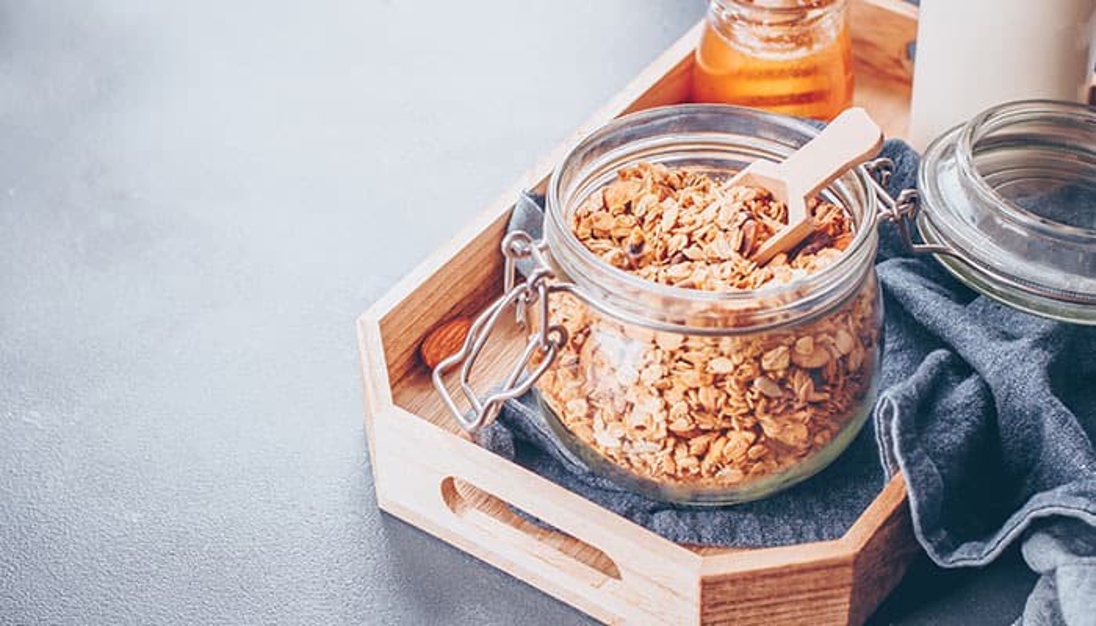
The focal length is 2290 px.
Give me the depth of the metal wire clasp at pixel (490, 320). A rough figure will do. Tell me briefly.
Maybe 696 mm.
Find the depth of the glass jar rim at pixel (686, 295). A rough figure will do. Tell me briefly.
It's roughly 676 mm from the lens.
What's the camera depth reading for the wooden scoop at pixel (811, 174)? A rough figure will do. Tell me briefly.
It's about 716 mm away.
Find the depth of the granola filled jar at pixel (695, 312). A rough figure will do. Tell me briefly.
680 mm or so.
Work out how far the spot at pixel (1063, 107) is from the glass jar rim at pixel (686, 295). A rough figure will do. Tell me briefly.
That's roughly 204 mm.
